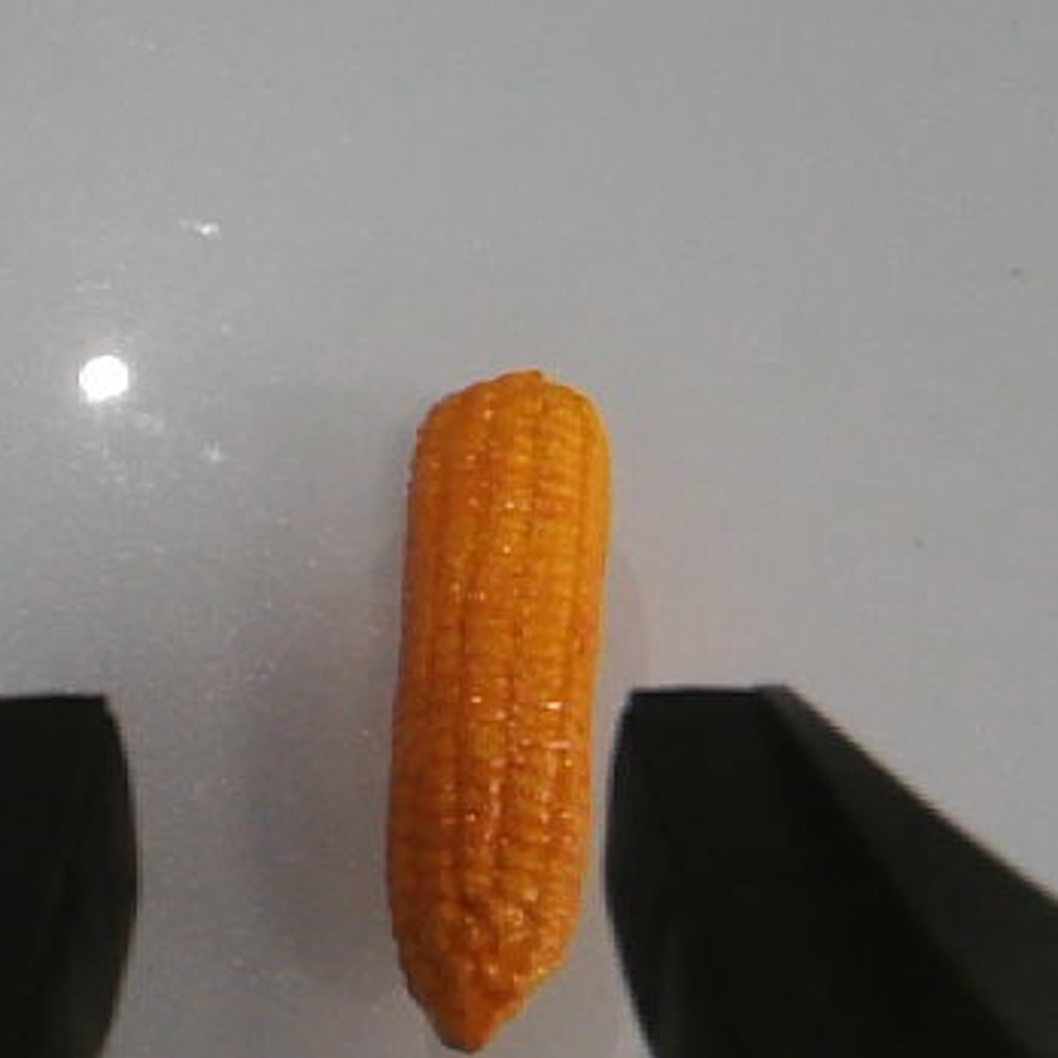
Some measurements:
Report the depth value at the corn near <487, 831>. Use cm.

28

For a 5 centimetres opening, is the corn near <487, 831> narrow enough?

Yes

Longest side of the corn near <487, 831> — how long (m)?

0.13

